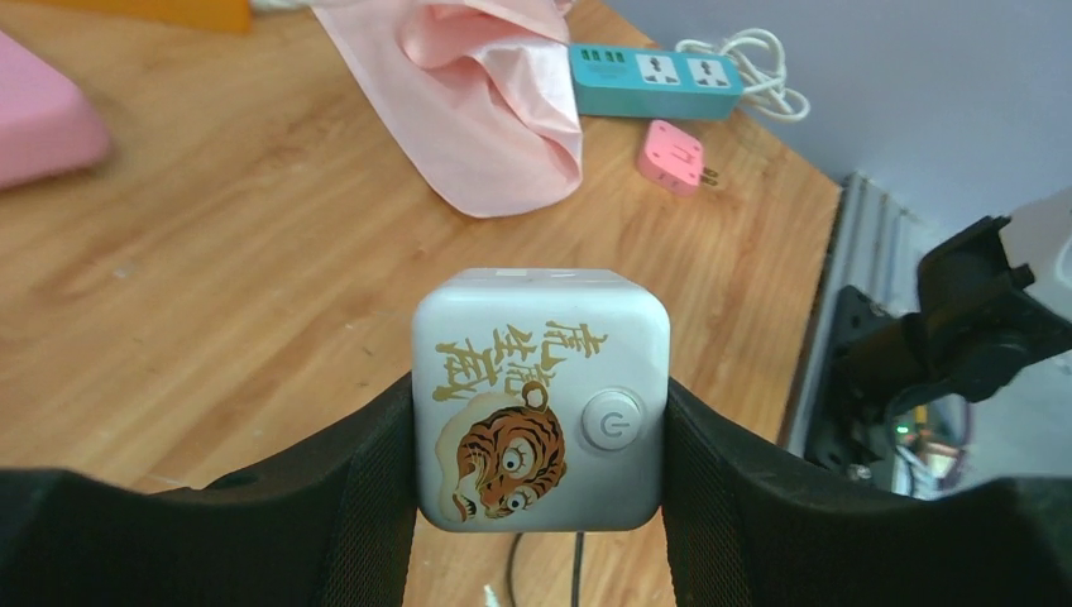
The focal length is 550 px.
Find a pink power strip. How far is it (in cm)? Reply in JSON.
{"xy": [53, 133], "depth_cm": 23.6}
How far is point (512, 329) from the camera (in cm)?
11.3
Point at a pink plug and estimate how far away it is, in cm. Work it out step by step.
Location: (671, 152)
Edge pixels: (644, 143), (701, 175)
Size in the image = √((701 − 644)² + (175 − 143)²) = 65 px
Actual size ≈ 5.7 cm
Depth = focal length × actual size ÷ size in the image = 550 × 5.7 ÷ 65 = 48.2 cm
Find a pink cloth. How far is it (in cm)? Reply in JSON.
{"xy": [459, 62], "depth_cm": 40.4}
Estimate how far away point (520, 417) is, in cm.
11.6
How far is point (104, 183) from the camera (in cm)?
27.3
